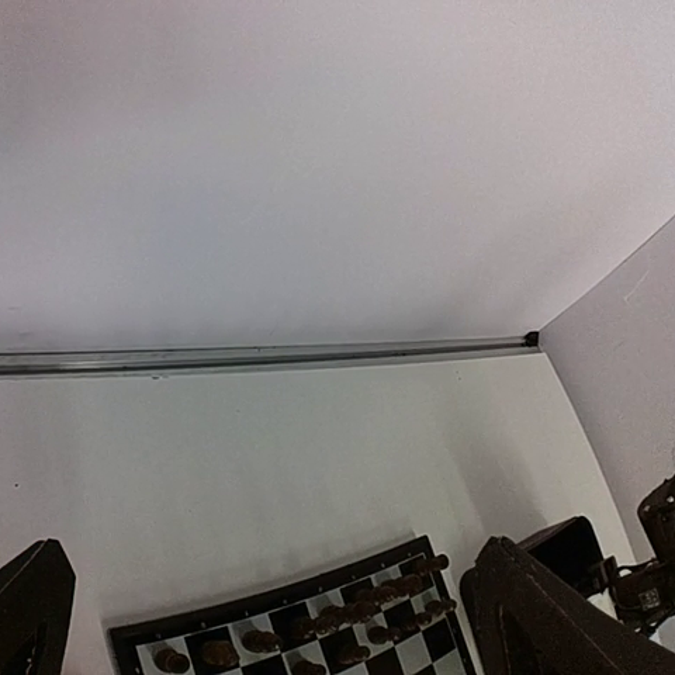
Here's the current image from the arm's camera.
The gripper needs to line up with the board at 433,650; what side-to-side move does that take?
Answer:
right 13.6 centimeters
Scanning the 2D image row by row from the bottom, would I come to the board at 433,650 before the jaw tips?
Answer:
yes
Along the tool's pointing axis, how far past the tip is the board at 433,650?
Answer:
11.7 centimeters
